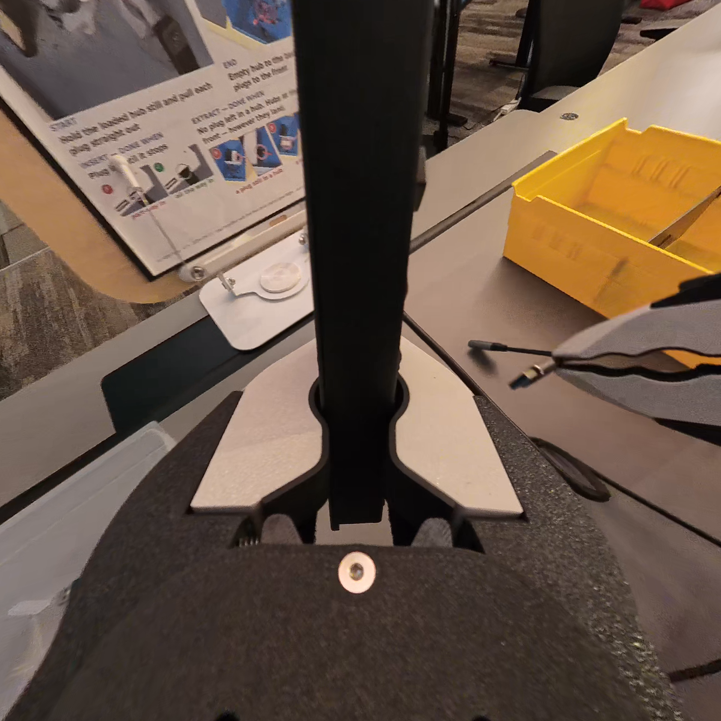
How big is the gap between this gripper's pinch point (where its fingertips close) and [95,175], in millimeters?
250

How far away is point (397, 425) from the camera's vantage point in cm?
8.2

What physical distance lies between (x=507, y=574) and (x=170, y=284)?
32.3 centimetres

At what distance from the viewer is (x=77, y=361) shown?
42.1 centimetres

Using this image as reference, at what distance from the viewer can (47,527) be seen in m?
0.23

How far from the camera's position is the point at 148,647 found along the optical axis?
41mm

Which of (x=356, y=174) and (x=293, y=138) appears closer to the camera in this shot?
(x=356, y=174)

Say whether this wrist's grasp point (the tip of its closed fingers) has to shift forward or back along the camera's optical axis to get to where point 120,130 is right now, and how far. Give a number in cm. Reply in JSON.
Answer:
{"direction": "forward", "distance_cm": 8.0}

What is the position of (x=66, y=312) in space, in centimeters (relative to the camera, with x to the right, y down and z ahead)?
(-156.3, -25.3, 161.0)

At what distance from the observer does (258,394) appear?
3.64 inches

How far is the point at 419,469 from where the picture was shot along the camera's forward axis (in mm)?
71

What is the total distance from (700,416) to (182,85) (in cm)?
39.8

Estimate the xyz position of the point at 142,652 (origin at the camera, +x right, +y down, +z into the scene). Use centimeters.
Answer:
(-2.9, 3.9, 4.1)

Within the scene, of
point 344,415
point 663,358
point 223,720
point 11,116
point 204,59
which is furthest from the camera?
point 663,358

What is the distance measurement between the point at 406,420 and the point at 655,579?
300 millimetres

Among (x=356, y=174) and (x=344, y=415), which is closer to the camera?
(x=356, y=174)

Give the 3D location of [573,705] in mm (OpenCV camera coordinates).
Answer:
(26, 43, 38)

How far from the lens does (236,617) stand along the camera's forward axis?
44 mm

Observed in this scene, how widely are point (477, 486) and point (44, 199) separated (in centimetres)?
32.9

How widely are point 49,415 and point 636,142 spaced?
0.83 meters

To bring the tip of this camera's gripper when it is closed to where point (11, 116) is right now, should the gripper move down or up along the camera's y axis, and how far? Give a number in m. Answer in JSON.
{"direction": "up", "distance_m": 0.150}

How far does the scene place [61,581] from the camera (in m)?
0.27

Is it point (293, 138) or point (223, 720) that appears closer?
point (223, 720)

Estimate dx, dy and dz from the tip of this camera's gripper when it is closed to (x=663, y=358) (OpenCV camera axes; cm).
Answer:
(32.4, 0.6, 17.8)

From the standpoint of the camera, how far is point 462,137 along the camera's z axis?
2.04 m

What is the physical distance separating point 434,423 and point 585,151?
49.6cm

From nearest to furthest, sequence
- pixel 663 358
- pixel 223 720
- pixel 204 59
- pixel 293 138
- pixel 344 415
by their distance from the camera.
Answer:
pixel 223 720
pixel 344 415
pixel 204 59
pixel 293 138
pixel 663 358
